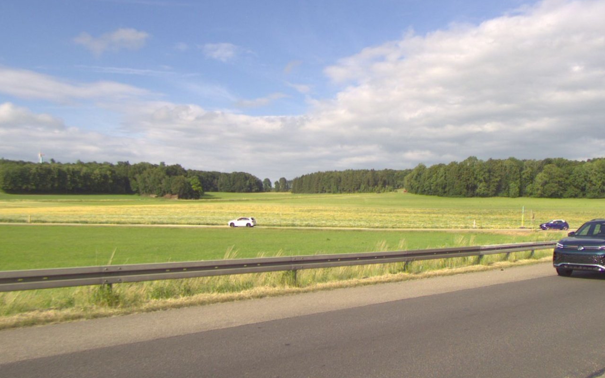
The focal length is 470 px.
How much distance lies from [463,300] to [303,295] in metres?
3.13

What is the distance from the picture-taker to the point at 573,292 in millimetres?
9583

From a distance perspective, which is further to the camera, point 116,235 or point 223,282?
point 116,235

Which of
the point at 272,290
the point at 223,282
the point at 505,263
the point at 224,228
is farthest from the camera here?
the point at 224,228

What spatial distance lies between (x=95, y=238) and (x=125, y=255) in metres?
22.7

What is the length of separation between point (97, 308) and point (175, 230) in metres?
66.7

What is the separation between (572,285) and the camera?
34.4 ft

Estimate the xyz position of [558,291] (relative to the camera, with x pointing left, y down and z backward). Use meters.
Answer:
(-5.48, 2.11, -9.70)

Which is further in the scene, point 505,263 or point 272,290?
point 505,263

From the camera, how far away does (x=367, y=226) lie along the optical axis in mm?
78068

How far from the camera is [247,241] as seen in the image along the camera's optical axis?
51.6 metres

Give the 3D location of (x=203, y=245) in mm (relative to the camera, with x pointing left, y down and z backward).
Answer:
(9505, 5269, -45863)

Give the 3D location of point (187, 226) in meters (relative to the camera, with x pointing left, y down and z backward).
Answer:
(18.70, 5.94, -77.79)

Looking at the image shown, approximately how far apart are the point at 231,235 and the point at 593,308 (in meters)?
55.9

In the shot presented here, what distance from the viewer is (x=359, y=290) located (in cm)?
1016

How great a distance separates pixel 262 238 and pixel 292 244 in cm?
960

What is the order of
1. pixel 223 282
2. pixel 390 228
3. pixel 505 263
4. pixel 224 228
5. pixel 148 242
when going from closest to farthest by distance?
pixel 223 282
pixel 505 263
pixel 148 242
pixel 390 228
pixel 224 228

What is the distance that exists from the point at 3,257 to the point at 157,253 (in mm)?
10528

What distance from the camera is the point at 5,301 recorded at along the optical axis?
10.9m

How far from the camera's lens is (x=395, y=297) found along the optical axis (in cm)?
924

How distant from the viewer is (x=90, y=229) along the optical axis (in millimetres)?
75933

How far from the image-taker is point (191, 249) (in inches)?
1616

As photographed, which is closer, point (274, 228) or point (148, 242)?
point (148, 242)
